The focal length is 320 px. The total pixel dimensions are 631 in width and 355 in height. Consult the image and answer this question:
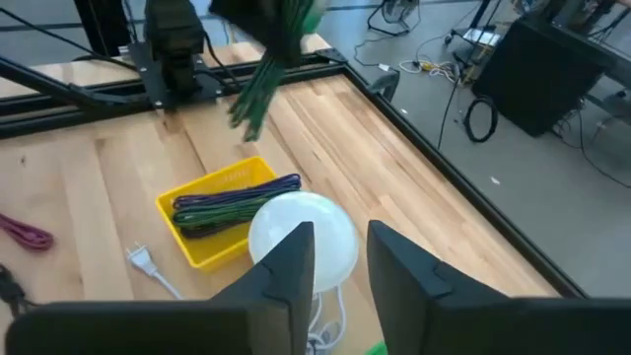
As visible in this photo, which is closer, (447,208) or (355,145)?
(447,208)

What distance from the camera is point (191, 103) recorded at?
583 mm

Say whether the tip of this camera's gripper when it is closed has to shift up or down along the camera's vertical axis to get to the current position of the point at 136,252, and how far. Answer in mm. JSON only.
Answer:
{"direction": "down", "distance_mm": 71}

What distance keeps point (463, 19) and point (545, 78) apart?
168.7cm

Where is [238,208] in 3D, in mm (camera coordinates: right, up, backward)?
(-94, -37, -396)

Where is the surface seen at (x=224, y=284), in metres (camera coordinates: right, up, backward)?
(-0.111, -0.131, -0.397)

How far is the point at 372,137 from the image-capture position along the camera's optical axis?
63.2 centimetres

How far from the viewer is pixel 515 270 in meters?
0.488

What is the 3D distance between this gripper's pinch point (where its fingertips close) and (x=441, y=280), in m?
0.046

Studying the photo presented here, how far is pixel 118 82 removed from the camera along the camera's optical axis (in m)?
0.574

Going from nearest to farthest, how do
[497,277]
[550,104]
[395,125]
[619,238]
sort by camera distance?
[497,277]
[395,125]
[619,238]
[550,104]

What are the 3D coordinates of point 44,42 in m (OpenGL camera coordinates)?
(-1.711, 0.866, -2.020)

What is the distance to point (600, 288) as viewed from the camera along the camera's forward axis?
1570mm

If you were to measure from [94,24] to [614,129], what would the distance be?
138.07 inches

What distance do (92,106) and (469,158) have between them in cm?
205.1

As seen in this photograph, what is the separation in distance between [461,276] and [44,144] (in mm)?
609

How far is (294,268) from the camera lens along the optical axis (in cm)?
7.0

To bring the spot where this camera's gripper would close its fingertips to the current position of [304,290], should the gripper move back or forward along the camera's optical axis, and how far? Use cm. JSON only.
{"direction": "back", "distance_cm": 4.0}

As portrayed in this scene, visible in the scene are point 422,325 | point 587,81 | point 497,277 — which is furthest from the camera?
point 587,81

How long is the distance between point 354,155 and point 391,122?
0.145m

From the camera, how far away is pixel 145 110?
564mm

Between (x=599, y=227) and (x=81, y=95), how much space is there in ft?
8.113

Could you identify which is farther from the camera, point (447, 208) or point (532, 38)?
point (532, 38)

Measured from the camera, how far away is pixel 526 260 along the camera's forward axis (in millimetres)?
505

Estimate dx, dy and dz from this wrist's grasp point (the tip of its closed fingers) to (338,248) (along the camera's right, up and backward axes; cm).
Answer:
(1.0, -3.8, -15.5)

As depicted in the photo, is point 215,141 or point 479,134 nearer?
point 215,141

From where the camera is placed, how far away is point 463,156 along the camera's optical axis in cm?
204.5
